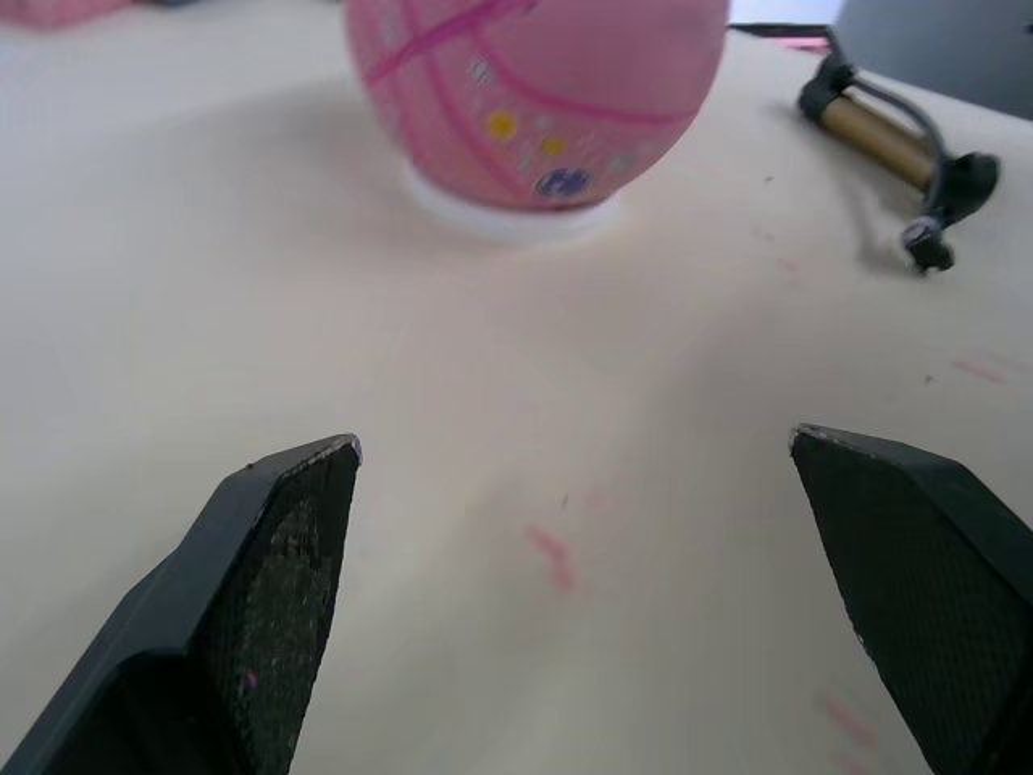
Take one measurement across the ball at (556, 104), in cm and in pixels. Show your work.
True size ≈ 14.3 cm
Endpoints: (373, 104), (701, 104)
Size in the image = 701 - 373 = 328 px
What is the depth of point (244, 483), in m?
0.072
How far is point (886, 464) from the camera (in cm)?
7.9
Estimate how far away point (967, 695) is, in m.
0.064
